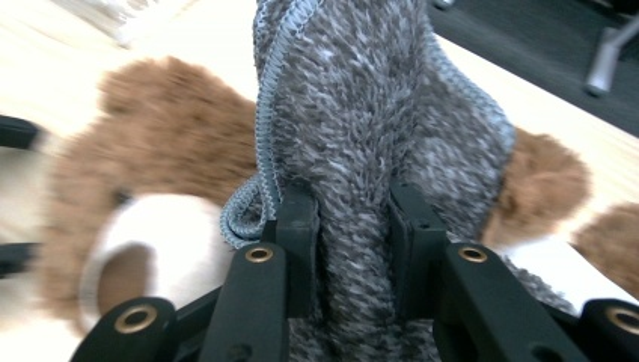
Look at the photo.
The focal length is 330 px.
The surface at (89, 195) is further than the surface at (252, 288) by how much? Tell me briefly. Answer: by 15.7 centimeters
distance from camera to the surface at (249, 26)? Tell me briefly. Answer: Looks like 32.4 centimeters.
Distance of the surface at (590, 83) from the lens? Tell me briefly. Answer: I'd estimate 138.4 centimeters.
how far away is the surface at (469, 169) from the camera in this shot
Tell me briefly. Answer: The depth is 10.6 centimeters.
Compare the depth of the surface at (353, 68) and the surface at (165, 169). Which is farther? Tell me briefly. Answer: The surface at (165, 169) lies farther out.
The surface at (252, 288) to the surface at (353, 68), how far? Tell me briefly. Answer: Roughly 5.8 centimeters.
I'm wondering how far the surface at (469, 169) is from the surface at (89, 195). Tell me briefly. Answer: Straight line: 23.1 centimeters.
